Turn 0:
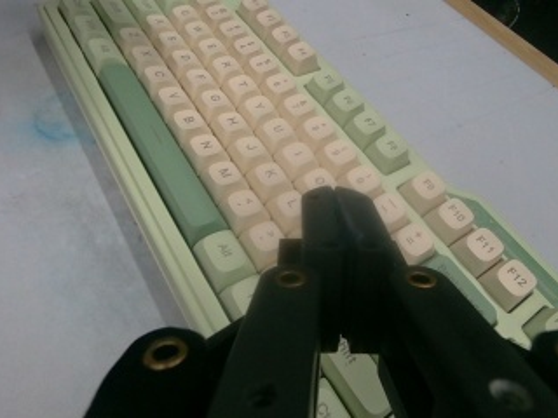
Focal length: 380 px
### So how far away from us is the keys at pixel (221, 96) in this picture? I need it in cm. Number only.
20.5

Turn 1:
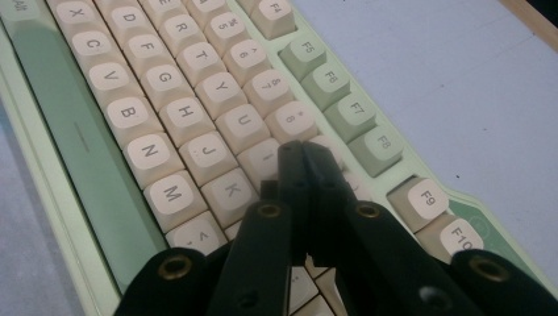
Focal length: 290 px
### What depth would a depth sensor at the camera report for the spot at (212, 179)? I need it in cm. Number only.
10.8

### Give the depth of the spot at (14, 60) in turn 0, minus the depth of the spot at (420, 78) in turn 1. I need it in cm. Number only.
3.3

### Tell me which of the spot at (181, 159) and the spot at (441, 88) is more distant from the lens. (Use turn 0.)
spot at (441, 88)

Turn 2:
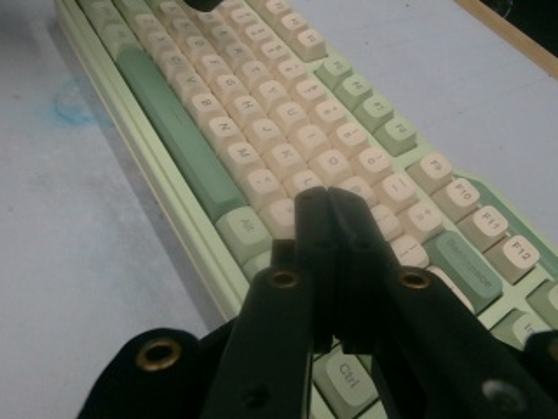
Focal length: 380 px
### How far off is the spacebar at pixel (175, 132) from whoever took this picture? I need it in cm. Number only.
18.4

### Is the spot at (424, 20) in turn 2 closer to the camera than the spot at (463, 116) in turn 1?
no

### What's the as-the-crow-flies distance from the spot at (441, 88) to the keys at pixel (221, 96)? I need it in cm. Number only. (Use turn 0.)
20.0

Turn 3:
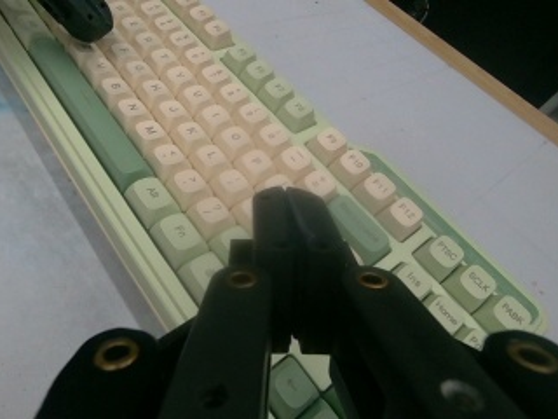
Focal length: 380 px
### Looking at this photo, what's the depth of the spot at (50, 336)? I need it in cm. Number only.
14.7

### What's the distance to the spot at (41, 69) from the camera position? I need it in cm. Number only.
20.3

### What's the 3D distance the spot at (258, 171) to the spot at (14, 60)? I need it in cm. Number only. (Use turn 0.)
17.7

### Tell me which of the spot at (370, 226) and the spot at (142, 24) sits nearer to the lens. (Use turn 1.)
spot at (370, 226)

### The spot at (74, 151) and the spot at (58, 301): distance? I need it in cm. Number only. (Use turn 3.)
7.3

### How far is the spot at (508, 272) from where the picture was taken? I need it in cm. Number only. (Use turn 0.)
15.8

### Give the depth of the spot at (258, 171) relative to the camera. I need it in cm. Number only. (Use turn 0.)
17.9

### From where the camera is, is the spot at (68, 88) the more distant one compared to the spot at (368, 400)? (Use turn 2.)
yes

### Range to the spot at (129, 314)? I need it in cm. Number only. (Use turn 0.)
16.1

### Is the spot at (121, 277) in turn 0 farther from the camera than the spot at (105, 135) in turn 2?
no

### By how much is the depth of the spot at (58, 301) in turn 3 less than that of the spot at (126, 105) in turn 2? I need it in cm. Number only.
4.2

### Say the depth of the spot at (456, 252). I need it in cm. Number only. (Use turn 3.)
18.8

